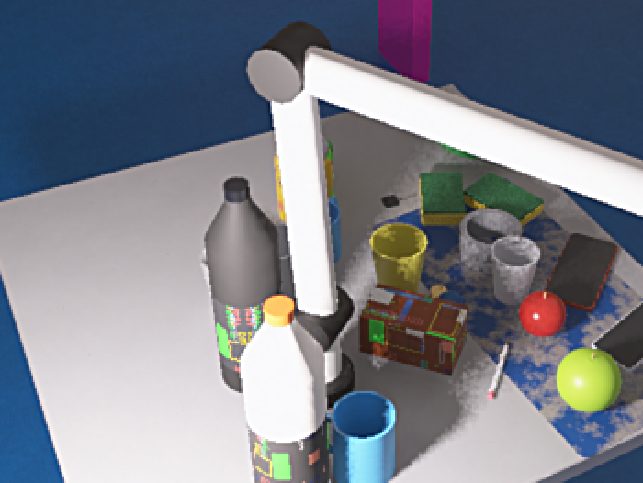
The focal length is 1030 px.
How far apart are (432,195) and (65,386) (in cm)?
61.9

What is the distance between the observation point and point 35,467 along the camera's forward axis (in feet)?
7.243

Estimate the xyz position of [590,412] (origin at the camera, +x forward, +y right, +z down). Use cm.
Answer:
(131.0, 34.5, 22.0)

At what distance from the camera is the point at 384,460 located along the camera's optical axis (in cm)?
123.0

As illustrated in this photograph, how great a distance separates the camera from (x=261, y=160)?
178.4 cm

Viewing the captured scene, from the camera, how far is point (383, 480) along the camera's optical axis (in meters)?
1.251

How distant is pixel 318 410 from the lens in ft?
3.675

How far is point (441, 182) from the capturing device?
65.74 inches

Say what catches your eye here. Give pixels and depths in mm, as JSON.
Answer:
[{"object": "bottle", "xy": [239, 274], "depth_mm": 1247}, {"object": "sponge", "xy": [441, 199], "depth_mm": 1636}, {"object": "mug", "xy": [362, 458], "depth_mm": 1213}, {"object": "cup", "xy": [399, 247], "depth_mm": 1501}]

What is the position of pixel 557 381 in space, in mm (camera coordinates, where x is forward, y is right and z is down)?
(1321, 305, 181)

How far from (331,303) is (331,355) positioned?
0.278 ft

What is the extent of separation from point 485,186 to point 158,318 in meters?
0.558

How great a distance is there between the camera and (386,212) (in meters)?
1.664

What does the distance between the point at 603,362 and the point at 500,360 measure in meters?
0.154

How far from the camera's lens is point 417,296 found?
141.2 cm
